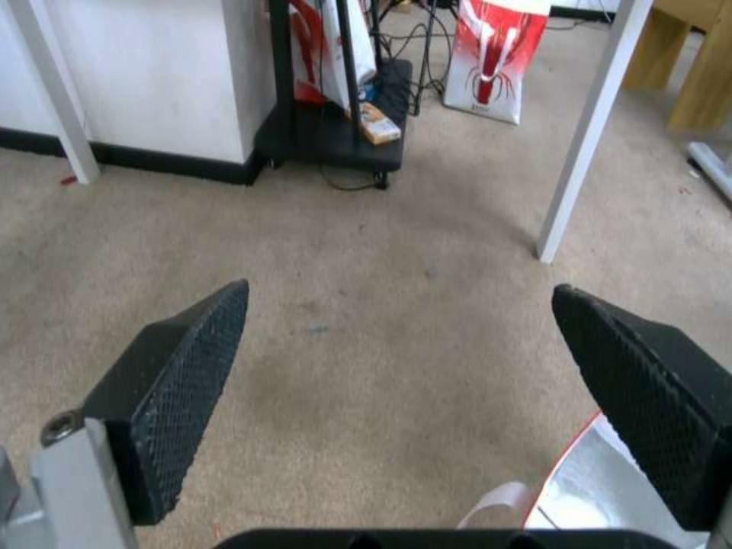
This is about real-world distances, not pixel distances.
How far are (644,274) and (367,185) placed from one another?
71.6 centimetres

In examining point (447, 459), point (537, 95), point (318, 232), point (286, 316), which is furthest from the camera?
point (537, 95)

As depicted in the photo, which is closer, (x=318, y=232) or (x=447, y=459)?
(x=447, y=459)

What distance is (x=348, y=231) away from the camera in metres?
0.92

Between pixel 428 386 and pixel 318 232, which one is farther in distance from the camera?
pixel 318 232

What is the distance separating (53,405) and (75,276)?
10.24 inches

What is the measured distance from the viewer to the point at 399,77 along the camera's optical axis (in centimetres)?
136.2

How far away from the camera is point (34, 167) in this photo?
3.255ft

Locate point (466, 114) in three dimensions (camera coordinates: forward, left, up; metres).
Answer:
(1.413, -0.366, 0.473)

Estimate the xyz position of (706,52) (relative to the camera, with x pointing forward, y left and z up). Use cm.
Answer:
(137.8, -125.3, 63.7)

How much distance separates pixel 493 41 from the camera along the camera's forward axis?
1.26m

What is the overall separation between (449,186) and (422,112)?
40.4 centimetres

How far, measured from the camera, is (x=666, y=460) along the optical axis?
0.08 meters

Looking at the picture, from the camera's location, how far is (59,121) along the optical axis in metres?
0.88

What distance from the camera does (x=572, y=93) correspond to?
1659mm

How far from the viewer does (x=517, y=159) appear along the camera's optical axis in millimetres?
1222

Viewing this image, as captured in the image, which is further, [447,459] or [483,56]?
[483,56]

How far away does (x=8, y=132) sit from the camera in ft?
3.33

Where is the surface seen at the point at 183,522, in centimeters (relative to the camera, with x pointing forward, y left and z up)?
(49.7, 25.5, -24.8)

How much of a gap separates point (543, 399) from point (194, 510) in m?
0.57

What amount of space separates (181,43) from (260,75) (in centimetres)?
22.5

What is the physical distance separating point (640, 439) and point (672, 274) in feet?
3.46

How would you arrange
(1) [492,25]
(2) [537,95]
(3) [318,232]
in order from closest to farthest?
1. (3) [318,232]
2. (1) [492,25]
3. (2) [537,95]
